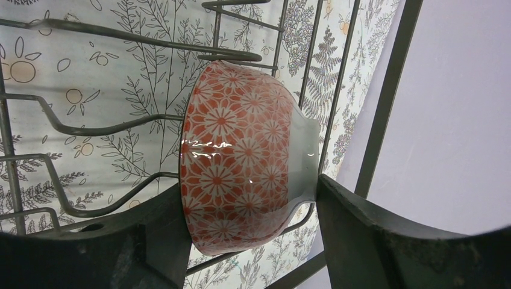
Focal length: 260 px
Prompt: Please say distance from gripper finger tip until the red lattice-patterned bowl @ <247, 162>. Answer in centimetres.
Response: 4.7

